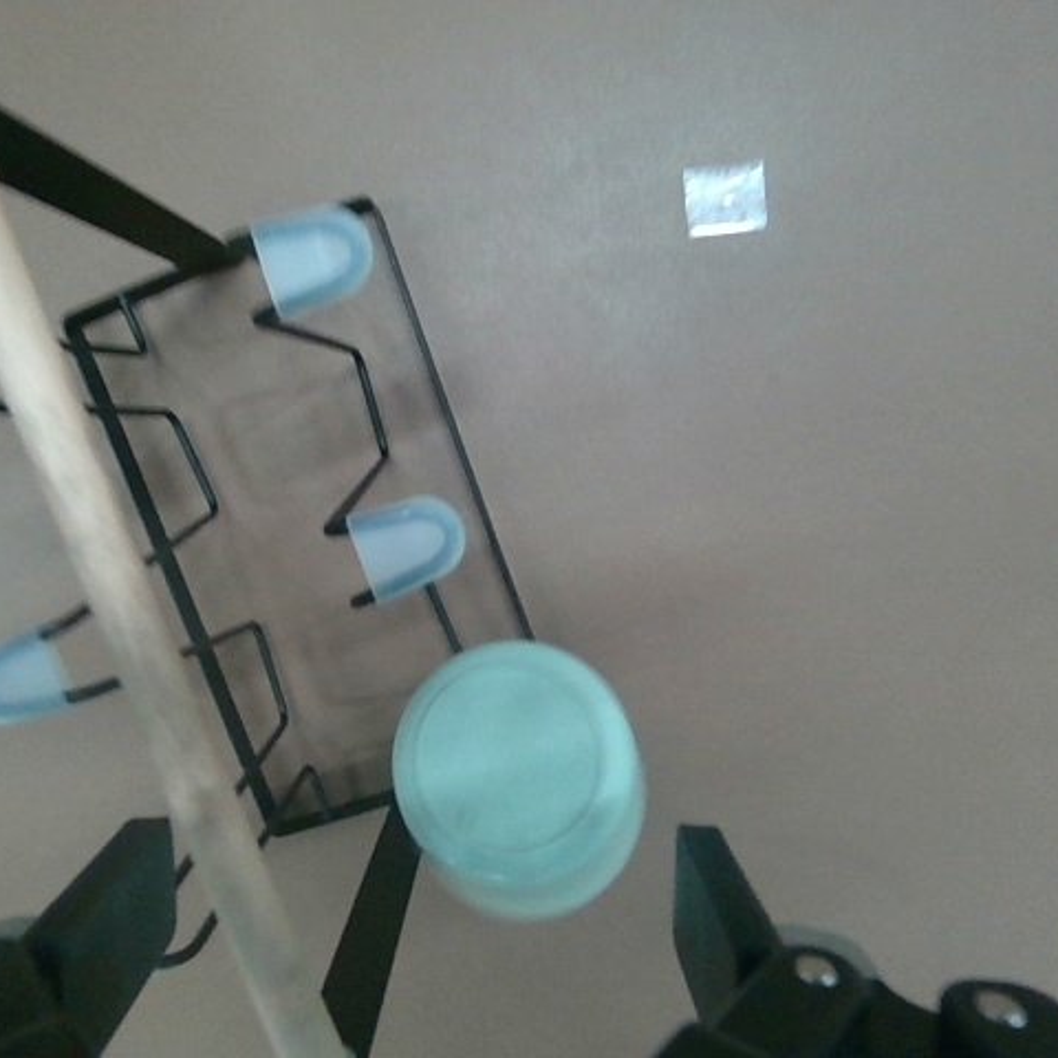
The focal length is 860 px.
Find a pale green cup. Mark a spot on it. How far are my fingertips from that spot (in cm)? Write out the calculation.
Where the fingertips would meet: pixel (432, 843), depth ≈ 16.4 cm
Pale green cup: pixel (519, 776), depth ≈ 22.2 cm
Forward = object depth - fingertip depth = 22.2 - 16.4 = 5.8 cm
Right of the fingertips ≈ 1.9 cm
Down from the fingertips ≈ 0.4 cm
Total distance = √(forward² + right² + down²) = √(5.8² + 1.9² + 0.4²) = 6.1 cm
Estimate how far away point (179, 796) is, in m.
0.161
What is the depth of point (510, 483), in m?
0.341
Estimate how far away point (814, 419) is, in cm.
33.1
